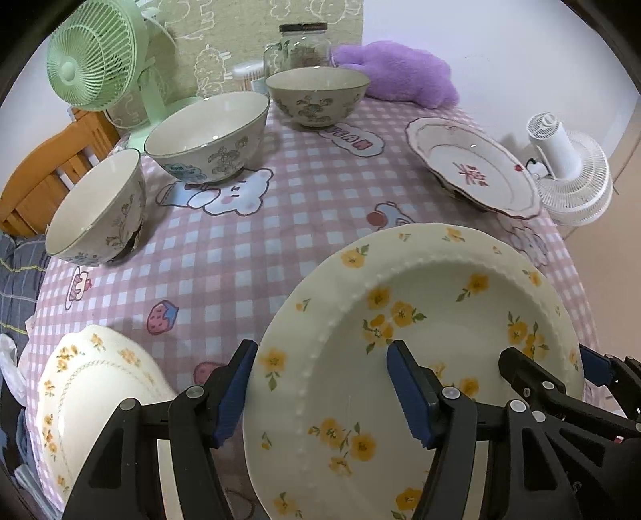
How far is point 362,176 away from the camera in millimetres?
224

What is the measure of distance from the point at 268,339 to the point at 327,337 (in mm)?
26

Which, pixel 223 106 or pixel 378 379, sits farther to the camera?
pixel 223 106

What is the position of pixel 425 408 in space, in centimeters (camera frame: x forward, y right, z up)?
(7.0, 3.4, -4.3)

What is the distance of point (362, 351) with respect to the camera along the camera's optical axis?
118 mm

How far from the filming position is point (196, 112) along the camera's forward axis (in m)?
0.197

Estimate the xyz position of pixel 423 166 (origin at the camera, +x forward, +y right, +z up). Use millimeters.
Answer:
(237, 112, 126)

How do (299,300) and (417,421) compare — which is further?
(299,300)

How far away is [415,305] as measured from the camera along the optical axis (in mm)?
127

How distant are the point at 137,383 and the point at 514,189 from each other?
1.352 ft

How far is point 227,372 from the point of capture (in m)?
0.088

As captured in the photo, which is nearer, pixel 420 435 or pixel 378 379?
pixel 420 435

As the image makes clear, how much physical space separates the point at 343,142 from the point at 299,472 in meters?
0.295

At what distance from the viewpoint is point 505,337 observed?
0.394ft

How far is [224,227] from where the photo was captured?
0.195m

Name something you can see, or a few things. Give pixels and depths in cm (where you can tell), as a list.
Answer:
- yellow-flower plate [424, 360]
- small flower plate [100, 384]
- worktop [248, 248]: 18.4 cm

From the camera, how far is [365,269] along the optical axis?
0.389 ft

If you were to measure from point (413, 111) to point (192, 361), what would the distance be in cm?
43.5
